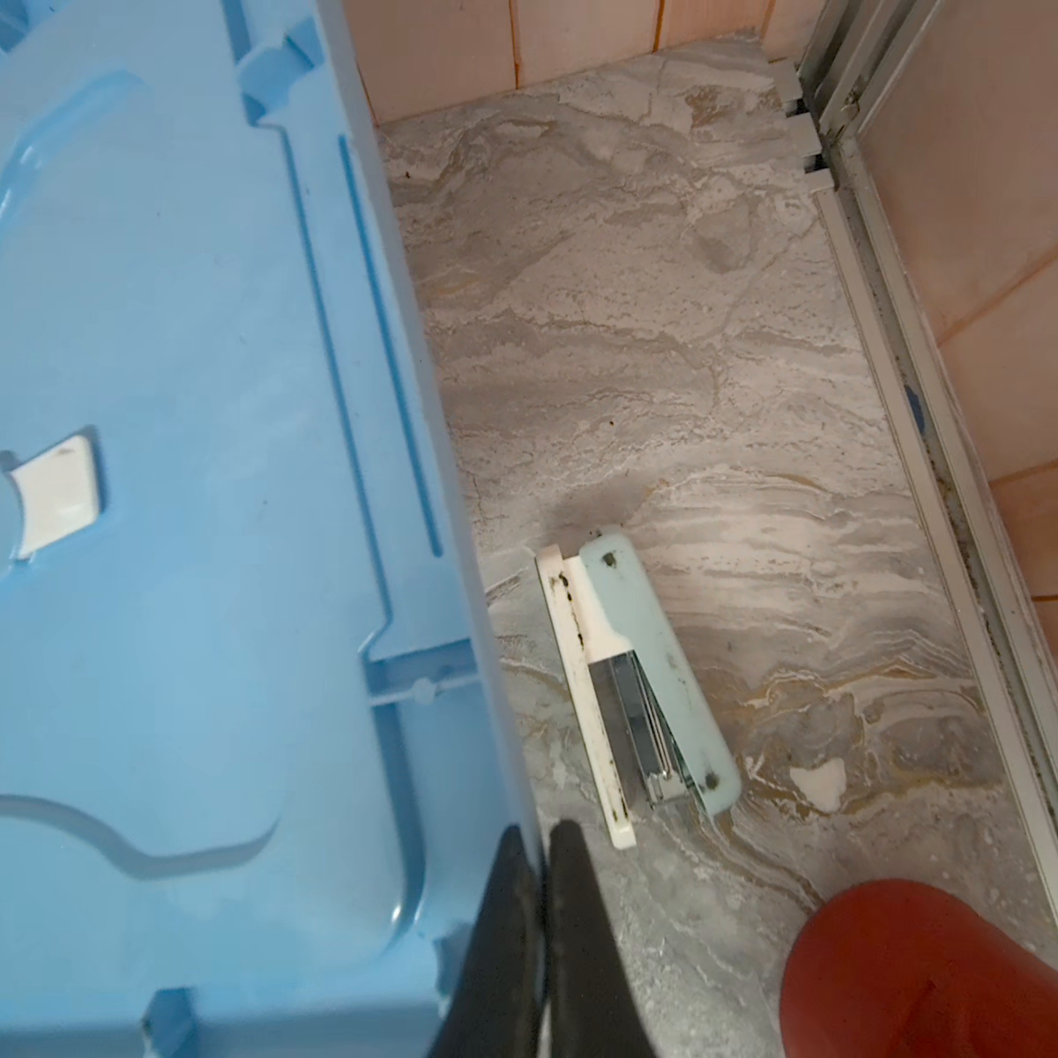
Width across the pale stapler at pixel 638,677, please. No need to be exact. 4 cm
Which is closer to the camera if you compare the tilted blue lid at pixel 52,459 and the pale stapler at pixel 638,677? the tilted blue lid
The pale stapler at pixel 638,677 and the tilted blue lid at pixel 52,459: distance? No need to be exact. 18 cm
